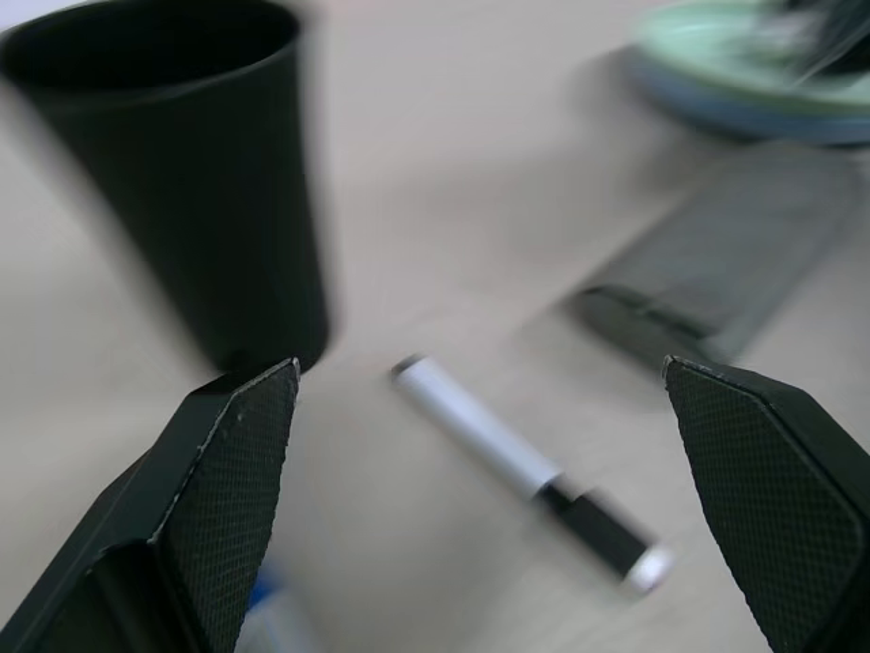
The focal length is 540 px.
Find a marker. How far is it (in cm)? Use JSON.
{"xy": [642, 563], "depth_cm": 15.2}
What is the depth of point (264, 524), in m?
0.08
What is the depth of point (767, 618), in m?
0.07
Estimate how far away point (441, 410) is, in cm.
19.1
